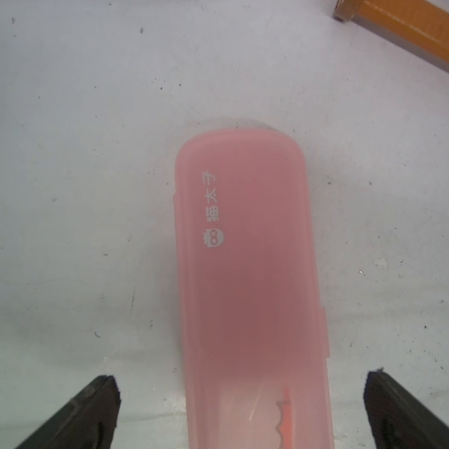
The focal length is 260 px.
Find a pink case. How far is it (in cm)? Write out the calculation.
Position in the image: (253, 316)
Endpoints: (181, 305), (318, 297)
Span in pixels = √((318 - 181)² + (305 - 297)²) = 137 px
Physical span ≈ 7.9 cm
Distance from the camera = focal length × physical span / span in pixels = 260 × 7.9 / 137 = 15.0 cm
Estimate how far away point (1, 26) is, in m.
0.149
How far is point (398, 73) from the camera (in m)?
0.175
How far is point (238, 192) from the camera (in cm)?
14.9
